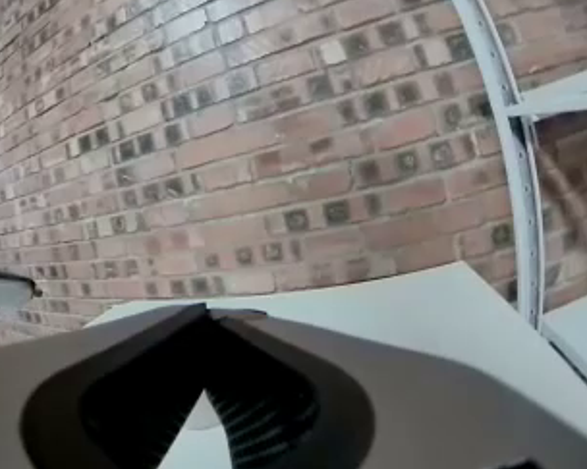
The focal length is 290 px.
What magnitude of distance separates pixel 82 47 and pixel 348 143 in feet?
2.51

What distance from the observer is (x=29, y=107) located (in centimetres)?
62.9

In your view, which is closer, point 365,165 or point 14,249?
point 365,165

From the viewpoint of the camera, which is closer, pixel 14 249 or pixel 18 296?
pixel 18 296

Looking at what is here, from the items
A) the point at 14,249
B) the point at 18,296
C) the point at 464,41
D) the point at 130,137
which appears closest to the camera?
the point at 18,296

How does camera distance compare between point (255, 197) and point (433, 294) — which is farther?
point (255, 197)

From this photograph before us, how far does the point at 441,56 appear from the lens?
0.49 m

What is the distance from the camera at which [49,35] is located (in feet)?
1.82

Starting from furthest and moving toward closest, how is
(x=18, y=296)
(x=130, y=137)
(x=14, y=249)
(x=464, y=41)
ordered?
(x=14, y=249), (x=130, y=137), (x=464, y=41), (x=18, y=296)

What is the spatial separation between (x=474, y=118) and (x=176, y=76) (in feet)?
2.05

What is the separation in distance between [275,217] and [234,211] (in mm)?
88

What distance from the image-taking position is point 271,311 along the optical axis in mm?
574

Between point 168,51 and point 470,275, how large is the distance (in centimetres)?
77.2

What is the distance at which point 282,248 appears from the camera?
0.62 m

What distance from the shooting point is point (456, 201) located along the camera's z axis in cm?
55.5

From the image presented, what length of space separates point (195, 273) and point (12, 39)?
1096 mm

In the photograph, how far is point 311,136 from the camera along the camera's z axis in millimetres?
555

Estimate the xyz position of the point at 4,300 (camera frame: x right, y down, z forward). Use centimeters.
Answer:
(-31.0, 9.6, 23.1)

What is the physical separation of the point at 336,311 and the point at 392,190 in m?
0.24

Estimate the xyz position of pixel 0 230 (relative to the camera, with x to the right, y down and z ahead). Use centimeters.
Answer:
(-110.9, 5.2, 78.1)

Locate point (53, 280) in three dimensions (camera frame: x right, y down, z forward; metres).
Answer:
(-0.771, 0.198, 0.769)

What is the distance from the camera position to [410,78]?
50.5 centimetres

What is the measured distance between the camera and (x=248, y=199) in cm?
60.4
